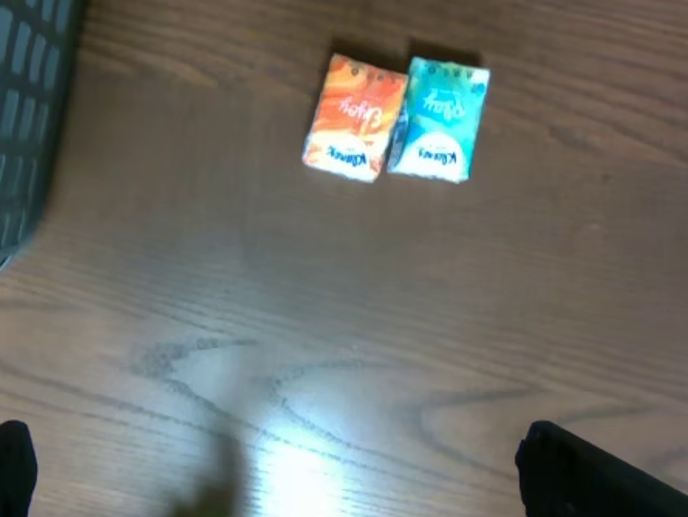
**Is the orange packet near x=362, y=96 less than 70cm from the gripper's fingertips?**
Yes.

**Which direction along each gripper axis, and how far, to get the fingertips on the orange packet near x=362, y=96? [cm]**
5.9 to the right; 3.2 up; 27.7 forward

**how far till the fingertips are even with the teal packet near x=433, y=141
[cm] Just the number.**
26.1

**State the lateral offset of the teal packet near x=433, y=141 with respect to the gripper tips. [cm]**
10.5 to the right

